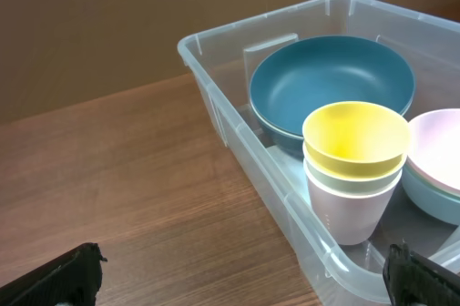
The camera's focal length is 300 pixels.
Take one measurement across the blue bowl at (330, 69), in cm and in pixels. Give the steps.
Physical size ~ 19.8 cm
Edges: (251, 98), (408, 65)
Size in pixels = sqrt((408 - 251)**2 + (98 - 65)**2) = 160 px
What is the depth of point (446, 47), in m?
0.319
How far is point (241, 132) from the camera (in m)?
0.232
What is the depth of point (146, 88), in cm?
60.5
